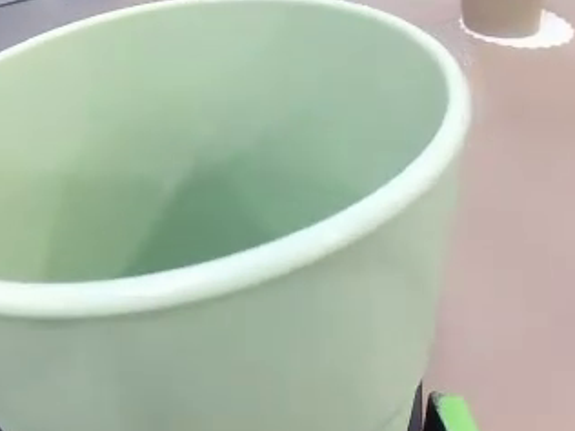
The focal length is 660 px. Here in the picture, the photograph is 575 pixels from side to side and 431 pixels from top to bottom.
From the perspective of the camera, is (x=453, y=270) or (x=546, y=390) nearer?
(x=546, y=390)

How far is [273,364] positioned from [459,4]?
0.568 m

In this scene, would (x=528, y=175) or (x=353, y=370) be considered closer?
(x=353, y=370)

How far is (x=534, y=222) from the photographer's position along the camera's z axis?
313 millimetres

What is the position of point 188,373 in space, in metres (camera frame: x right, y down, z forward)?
(-0.009, 0.015, 0.062)

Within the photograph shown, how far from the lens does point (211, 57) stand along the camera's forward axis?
0.418ft

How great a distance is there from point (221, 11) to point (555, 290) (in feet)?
0.700

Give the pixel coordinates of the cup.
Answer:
[197,322]

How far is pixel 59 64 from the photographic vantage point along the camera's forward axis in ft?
0.386

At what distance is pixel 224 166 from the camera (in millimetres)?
140

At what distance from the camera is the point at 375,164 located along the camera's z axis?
0.393 ft

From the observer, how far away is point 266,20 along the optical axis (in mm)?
121

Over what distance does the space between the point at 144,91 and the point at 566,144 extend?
307 millimetres

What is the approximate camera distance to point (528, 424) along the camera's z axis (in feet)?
0.727

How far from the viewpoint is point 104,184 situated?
5.28 inches

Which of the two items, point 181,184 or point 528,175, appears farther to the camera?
point 528,175

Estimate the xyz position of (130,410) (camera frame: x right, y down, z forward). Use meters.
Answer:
(-0.016, 0.020, 0.065)

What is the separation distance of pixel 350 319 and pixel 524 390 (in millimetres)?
195
